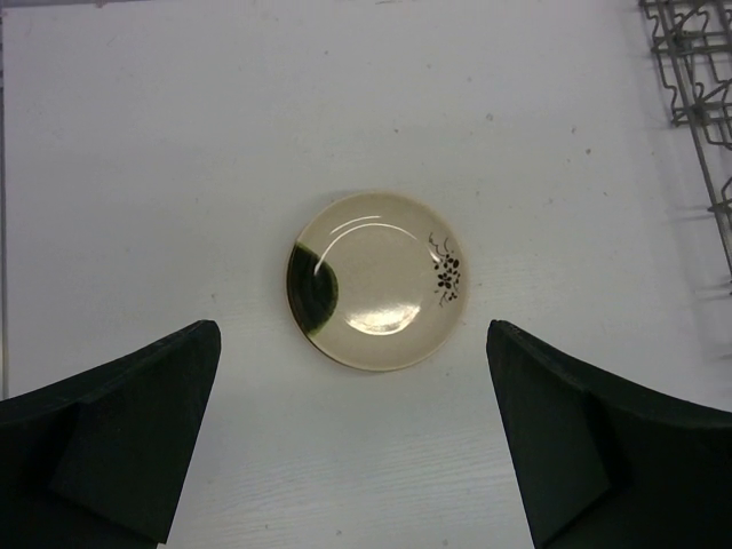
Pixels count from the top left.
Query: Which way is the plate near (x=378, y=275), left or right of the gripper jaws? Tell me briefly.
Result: Right, judging by the image.
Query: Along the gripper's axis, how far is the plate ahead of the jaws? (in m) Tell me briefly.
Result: 0.170 metres from the fingertips.
